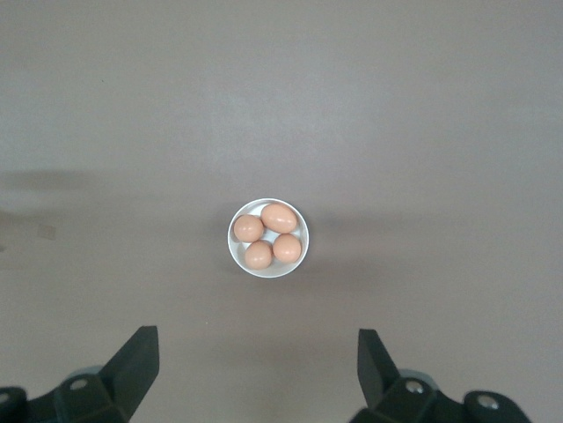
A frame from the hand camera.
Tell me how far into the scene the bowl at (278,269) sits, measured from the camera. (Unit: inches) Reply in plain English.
Relative to the camera, the bowl at (278,269) sits at a depth of 20.2 inches.
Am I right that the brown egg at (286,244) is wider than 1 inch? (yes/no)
yes
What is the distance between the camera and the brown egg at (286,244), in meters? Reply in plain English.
Along the camera's viewing axis, the brown egg at (286,244) is 0.502 meters out.
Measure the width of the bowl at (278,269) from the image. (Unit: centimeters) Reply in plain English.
The bowl at (278,269) is roughly 12.0 centimeters across.
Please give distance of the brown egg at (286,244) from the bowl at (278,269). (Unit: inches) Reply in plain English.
distance from the brown egg at (286,244) to the bowl at (278,269) is roughly 1.6 inches
